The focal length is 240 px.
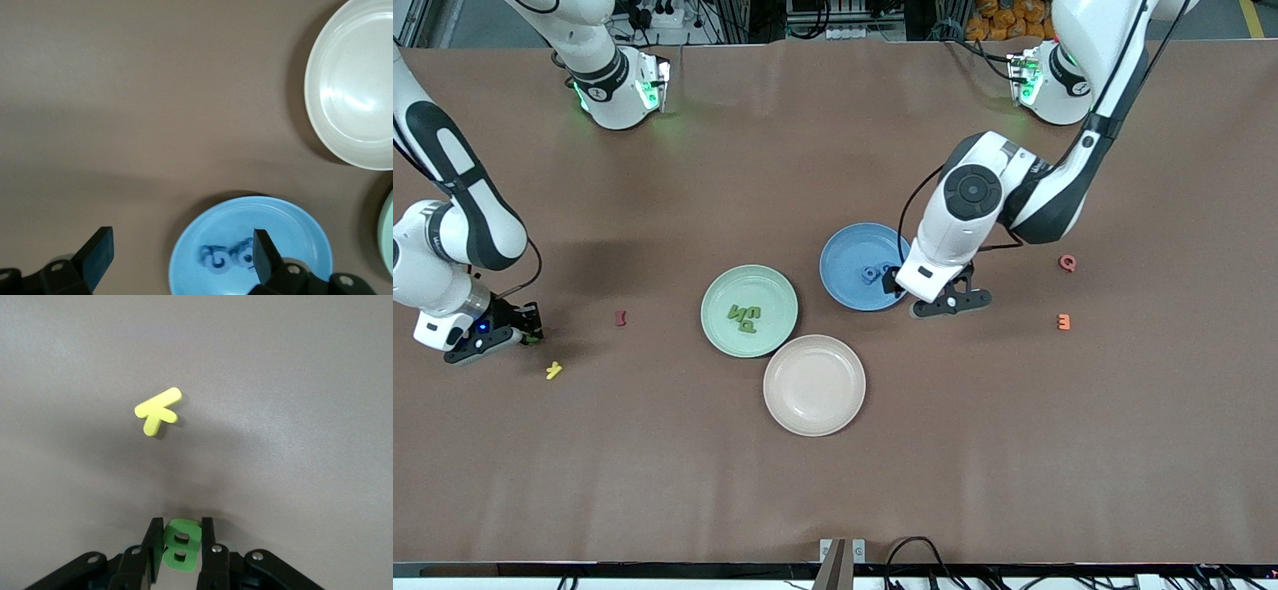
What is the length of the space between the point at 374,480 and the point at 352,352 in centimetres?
8.7

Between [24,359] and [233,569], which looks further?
[24,359]

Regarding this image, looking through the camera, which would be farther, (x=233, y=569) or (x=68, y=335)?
(x=68, y=335)

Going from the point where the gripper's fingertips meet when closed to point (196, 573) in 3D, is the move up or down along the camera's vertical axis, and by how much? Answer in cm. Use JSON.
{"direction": "down", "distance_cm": 3.2}

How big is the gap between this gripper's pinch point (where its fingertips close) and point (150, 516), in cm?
2.5

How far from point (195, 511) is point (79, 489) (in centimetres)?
8.4

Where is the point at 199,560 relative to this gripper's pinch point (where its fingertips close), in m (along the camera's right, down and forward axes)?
(0.012, 0.017, -0.009)

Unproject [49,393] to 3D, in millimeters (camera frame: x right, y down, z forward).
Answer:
(-105, -35, 167)

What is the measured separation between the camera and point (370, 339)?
0.506 ft

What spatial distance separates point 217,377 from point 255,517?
99 mm

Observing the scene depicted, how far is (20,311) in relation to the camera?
6.51 inches

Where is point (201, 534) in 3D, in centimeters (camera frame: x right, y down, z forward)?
(0.2, 5.4, 14.0)

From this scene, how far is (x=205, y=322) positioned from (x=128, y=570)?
152 mm

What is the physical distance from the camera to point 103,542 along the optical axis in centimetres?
16.9

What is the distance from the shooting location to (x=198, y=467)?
0.537 ft

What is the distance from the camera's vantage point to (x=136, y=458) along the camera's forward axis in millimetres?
166

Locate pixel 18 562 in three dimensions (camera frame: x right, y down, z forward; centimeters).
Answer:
(-13.2, 8.8, 17.4)

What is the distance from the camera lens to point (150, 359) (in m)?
0.163

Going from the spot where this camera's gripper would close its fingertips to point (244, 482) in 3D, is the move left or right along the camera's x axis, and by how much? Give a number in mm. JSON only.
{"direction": "right", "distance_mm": 42}

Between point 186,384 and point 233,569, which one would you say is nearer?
point 233,569

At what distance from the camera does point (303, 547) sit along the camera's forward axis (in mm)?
162

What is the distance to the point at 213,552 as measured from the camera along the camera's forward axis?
11.4cm

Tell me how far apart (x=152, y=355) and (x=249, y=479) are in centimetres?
10.8

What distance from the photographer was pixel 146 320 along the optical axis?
16.1cm
